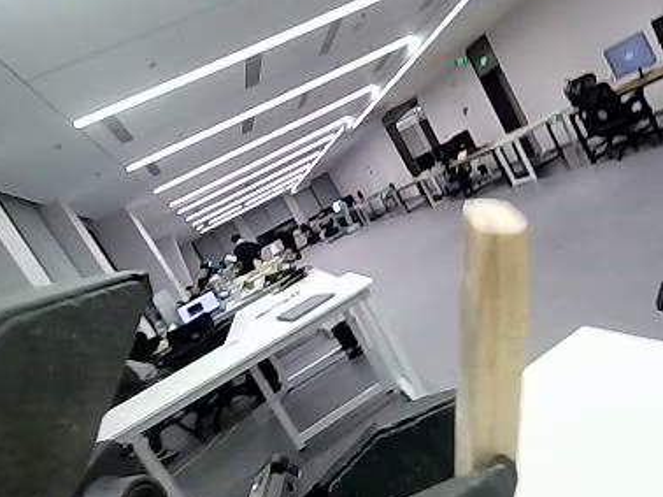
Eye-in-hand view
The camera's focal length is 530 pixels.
Query: I need to know which is nearer the camera, the spot at (x=86, y=453) or the spot at (x=144, y=489).
Result: the spot at (x=86, y=453)
Query: Compare the spot at (x=369, y=468) with the spot at (x=4, y=359): which one is closer to the camera?
Result: the spot at (x=4, y=359)
Query: If you stretched a string from the spot at (x=86, y=453) straight to the spot at (x=42, y=309), how long would it be? Round it. Don't use digits.
Result: two centimetres
Query: Which is at less depth: the spot at (x=470, y=434) or the spot at (x=576, y=383)?
Result: the spot at (x=470, y=434)
Query: Let me know the depth of the spot at (x=42, y=309). Round it. Don't use digits.
Result: seven centimetres
Query: What's the straight distance from the spot at (x=4, y=359) over to the spot at (x=576, y=383)? Round it. Don't use digits.
Result: seventy-two centimetres
